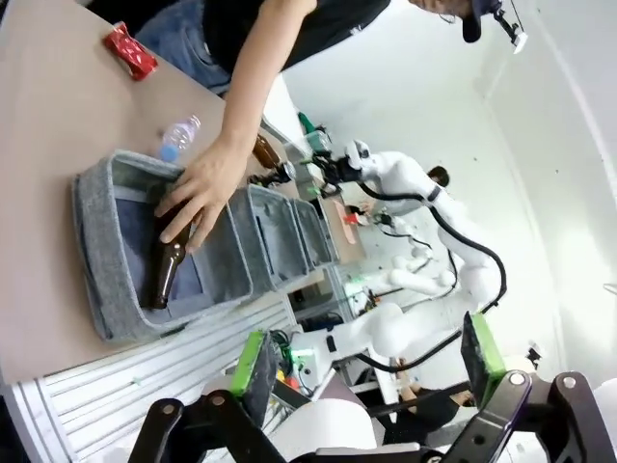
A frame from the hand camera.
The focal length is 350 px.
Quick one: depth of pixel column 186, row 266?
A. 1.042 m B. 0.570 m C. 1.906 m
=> B
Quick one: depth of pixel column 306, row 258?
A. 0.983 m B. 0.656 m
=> A
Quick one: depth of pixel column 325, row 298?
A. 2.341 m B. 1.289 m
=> A
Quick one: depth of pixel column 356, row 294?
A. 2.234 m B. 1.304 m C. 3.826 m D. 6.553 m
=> A
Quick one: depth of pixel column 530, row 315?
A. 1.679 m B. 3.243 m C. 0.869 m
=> B
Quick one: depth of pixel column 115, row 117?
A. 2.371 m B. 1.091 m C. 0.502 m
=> C
